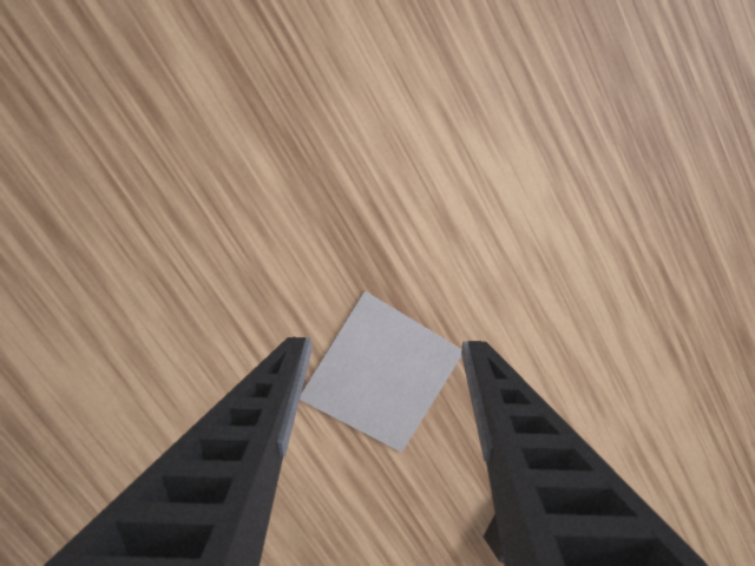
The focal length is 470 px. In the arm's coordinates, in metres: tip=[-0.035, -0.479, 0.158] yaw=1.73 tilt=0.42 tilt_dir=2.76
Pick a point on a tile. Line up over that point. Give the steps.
Tile: at (381, 373)
Where the gripper would land: (333, 282)
Gap right in the picture ~ 0.025 m
Gap up in the picture ~ -0.048 m
Picture right, in the arm's axes = (cos(yaw), sin(yaw)) = (cos(1.73), sin(1.73)) = (-0.159, 0.987)
Picture up, in the arm's axes = (-sin(yaw), cos(yaw)) = (-0.987, -0.159)
Move = gap right * picture right + gap up * picture up = 0.025 * (-0.159, 0.987) + (-0.048) * (-0.987, -0.159) = (0.043, 0.032) m
Target = tip + move = (-0.035, -0.479) + (0.043, 0.032) = (0.008, -0.447) m
Distance to move = sqrt(0.043**2 + 0.032**2) = 0.054 m
Lined up to begin with (within 0.02 m)? 0.054 >= 0.02, so no
